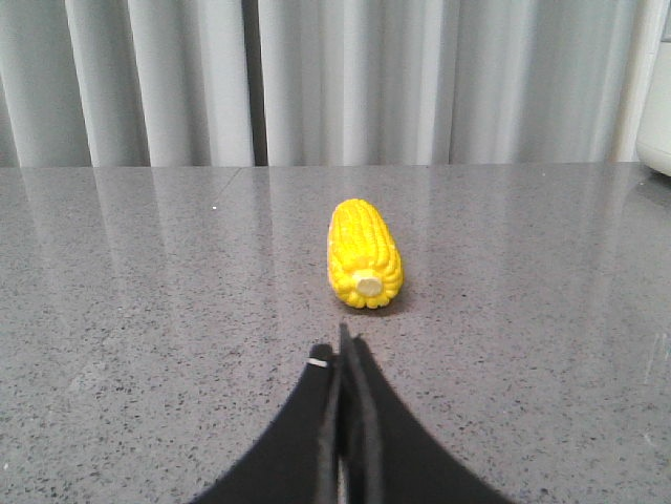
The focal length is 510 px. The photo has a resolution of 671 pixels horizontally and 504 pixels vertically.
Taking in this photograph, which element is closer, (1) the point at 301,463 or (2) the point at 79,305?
(1) the point at 301,463

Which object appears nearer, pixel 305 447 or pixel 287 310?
pixel 305 447

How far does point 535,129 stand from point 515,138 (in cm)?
3.8

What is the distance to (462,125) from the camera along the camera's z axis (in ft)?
2.48

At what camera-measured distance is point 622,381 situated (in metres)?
0.28

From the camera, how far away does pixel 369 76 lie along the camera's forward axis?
27.99 inches

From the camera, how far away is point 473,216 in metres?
0.54

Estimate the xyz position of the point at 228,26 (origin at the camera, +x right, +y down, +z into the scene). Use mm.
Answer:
(-141, -289, 705)

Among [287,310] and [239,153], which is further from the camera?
[239,153]

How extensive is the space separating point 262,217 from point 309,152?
260mm

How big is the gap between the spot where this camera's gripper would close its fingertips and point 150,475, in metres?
0.15

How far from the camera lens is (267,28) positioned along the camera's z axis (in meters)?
0.70

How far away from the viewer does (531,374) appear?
28.6 centimetres

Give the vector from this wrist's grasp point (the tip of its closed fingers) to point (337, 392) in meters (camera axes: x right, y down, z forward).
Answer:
(-0.002, -0.005, -0.027)

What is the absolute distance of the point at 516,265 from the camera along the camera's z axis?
42.1 cm

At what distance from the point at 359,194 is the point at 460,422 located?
396mm

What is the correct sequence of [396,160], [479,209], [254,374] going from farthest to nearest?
[396,160] → [479,209] → [254,374]

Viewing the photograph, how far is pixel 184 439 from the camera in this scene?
243 millimetres

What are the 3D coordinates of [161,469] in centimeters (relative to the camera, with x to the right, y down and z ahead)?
(-7.4, 10.0, 22.7)

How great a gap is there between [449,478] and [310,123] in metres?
0.72

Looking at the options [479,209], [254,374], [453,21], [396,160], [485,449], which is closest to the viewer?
[485,449]

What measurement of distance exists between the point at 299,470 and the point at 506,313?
0.31 m

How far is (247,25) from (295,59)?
0.261ft

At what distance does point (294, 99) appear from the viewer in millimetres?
740

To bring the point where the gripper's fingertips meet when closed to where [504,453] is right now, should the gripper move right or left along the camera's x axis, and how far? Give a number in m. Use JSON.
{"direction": "right", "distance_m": 0.074}

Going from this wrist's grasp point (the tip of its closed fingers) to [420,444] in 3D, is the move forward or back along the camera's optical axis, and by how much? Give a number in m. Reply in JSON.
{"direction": "back", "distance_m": 0.043}

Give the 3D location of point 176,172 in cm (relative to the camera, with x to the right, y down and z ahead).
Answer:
(-21.8, -9.4, 72.7)
